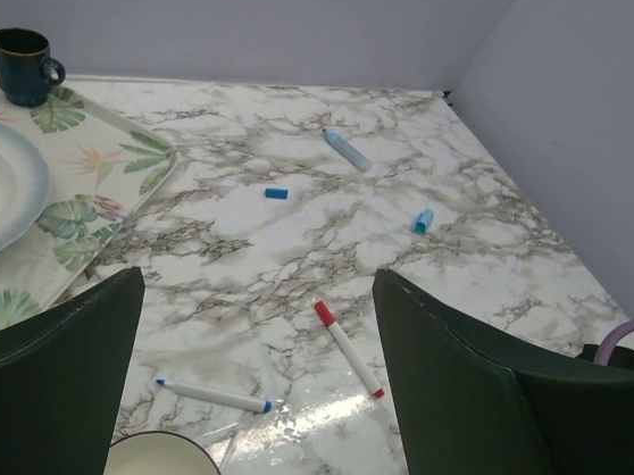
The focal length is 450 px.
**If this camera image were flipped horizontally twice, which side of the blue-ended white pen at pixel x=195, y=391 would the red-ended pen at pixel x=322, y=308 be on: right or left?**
right

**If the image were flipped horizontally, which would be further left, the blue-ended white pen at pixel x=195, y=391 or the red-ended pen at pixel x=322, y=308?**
the red-ended pen

